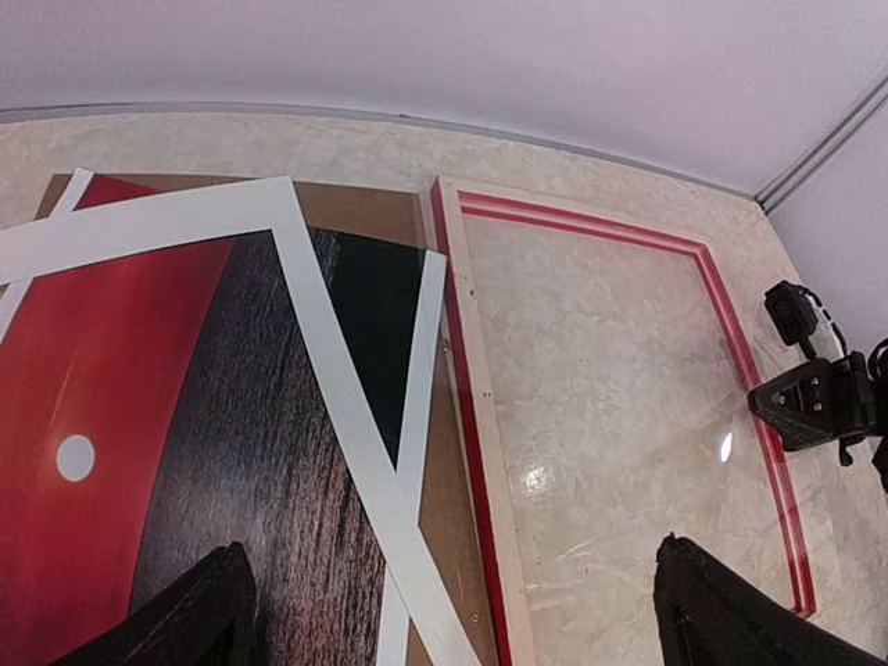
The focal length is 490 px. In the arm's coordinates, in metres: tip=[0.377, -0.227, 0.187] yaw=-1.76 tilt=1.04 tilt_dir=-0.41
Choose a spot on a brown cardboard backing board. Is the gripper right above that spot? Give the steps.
Brown cardboard backing board: pixel (375, 214)
Where the gripper would land: (337, 589)
Error right in the image ~ 0.006 m
Error up in the image ~ 0.263 m
Image right, in the arm's axes = (cos(yaw), sin(yaw)) = (cos(-1.76), sin(-1.76)) = (-0.188, -0.982)
Image up, in the arm's axes = (-sin(yaw), cos(yaw)) = (0.982, -0.188)
Move = error right * image right + error up * image up = 0.006 * (-0.188, -0.982) + 0.263 * (0.982, -0.188) = (0.257, -0.055) m
Target = tip + move = (0.377, -0.227) + (0.257, -0.055) = (0.634, -0.282) m
Distance to move = sqrt(0.257**2 + (-0.055)**2) = 0.263 m
Lined up (within 0.02 m)? 0.263 >= 0.02, so no
